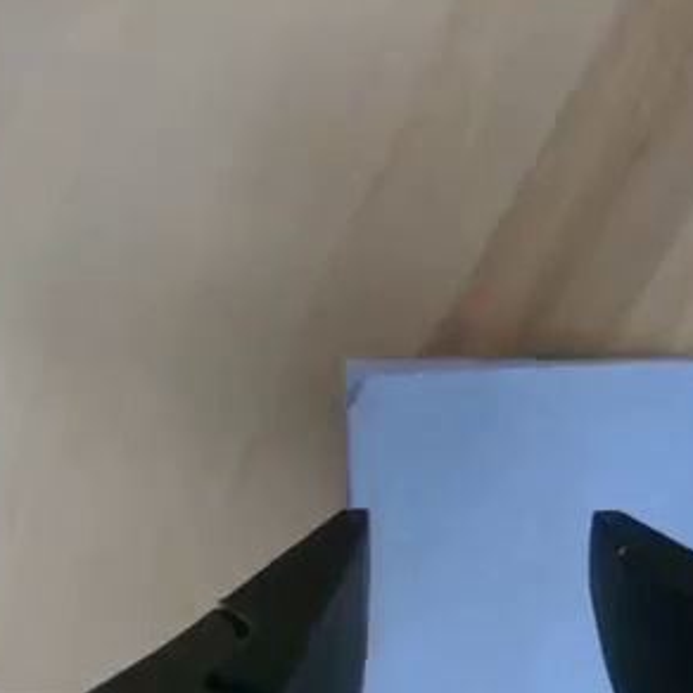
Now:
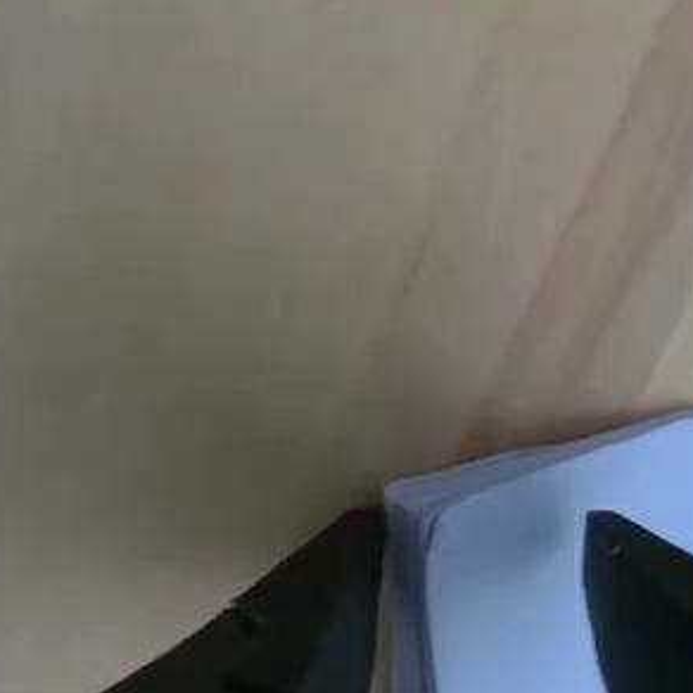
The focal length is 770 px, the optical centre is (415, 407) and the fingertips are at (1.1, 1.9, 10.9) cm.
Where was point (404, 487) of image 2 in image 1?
[371, 365]
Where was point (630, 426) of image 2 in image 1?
[605, 356]
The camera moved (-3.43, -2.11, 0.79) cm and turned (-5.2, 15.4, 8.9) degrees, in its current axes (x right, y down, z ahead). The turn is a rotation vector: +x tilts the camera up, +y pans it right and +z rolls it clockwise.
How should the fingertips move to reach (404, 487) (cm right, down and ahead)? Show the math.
Same point in image 1: (371, 365)
Lens distortion: small
With the camera's turn undone = (371, 365) rotated by (5.2, -15.4, -8.9) degrees = (142, 315)
Disparity in x = 142 - 404 = -262 px
Pixels from centre = 142 - 415 = -273 px
Depth = (focal length * move right - pixels from centre * move ahead) / disparity = (770 * (-3.43) - (-273) * 0.79) / (-262) = (-2641.1 - (-215.67)) / (-262) = -2425.43 / (-262) = 9.3 cm
Right of the camera = (x - centre x) * depth / focal length = (404 - 415) * 9.3 / 770 = -0.1 cm
Down from the camera = (y - centre y) * depth / focal length = (487 - 407) * 9.3 / 770 = 1.0 cm
Offset = (right, down, depth) - fingertips = (-0.1, 1.0, 9.3) - (1.1, 1.9, 10.9) = (-1.2, -0.9, -1.6) cm
Would the fingertips close on that exact spot? maybe
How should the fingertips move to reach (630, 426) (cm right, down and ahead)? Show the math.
Same point in image 1: (605, 356)
Lens distortion: small
With the camera's turn undone = (605, 356) rotated by (5.2, -15.4, -8.9) degrees = (381, 275)
Disparity in x = 381 - 630 = -249 px
Pixels from centre = 381 - 415 = -34 px
Depth = (focal length * move right - pixels from centre * move ahead) / disparity = (770 * (-3.43) - (-34) * 0.79) / (-249) = (-2641.1 - (-26.86)) / (-249) = -2614.24 / (-249) = 10.5 cm
Right of the camera = (x - centre x) * depth / focal length = (630 - 415) * 10.5 / 770 = 2.9 cm
Down from the camera = (y - centre y) * depth / focal length = (426 - 407) * 10.5 / 770 = 0.3 cm
Offset = (right, down, depth) - fingertips = (2.9, 0.3, 10.5) - (1.1, 1.9, 10.9) = (1.8, -1.6, -0.4) cm
Would the fingertips close on that exact spot? maybe
